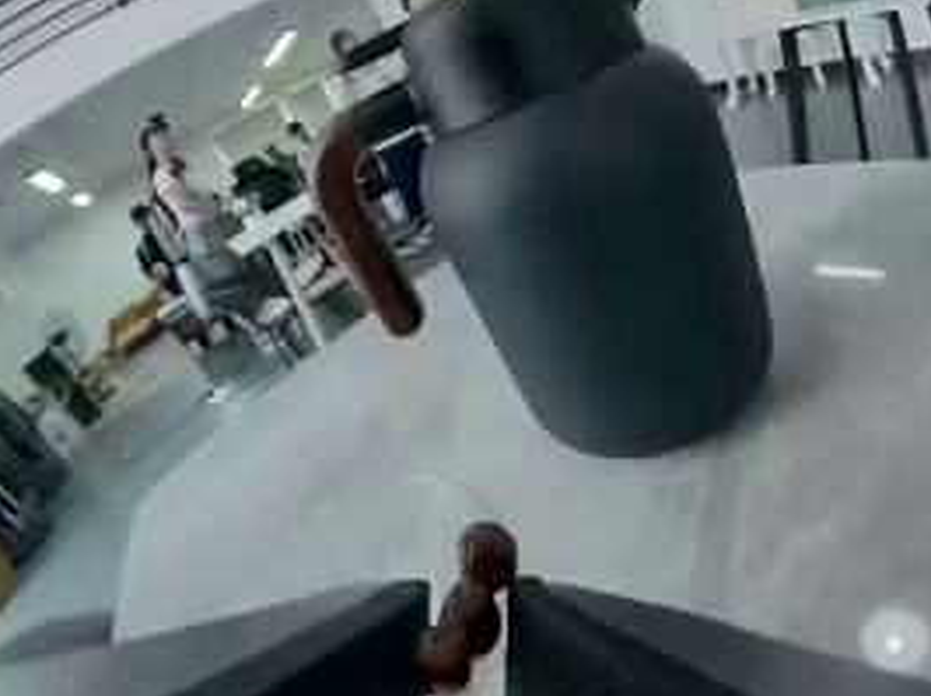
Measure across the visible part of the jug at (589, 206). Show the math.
Physical span ≈ 16.7 cm
Edge pixels: (376, 312), (724, 139)
Span in pixels = √((724 - 376)² + (312 - 139)²) = 389 px
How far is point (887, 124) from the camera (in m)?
1.98
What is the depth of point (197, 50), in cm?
403.8
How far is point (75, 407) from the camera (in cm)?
481.0
